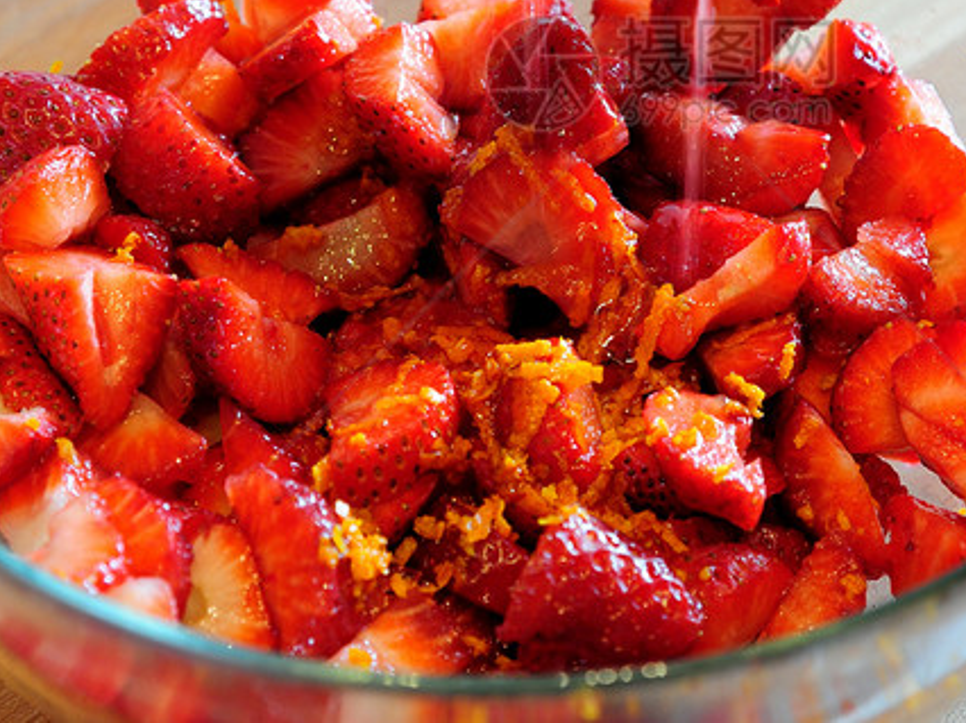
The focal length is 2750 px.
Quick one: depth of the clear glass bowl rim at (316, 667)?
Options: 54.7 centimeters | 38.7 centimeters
38.7 centimeters

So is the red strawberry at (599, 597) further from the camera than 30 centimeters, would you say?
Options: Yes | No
Yes

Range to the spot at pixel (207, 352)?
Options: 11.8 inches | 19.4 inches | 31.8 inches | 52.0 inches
19.4 inches

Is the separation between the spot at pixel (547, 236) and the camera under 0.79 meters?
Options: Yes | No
Yes

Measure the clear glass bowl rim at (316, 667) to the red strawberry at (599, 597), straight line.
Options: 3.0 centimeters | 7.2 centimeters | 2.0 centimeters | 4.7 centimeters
7.2 centimeters

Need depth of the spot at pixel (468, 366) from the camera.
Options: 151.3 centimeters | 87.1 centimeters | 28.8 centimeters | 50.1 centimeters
50.1 centimeters

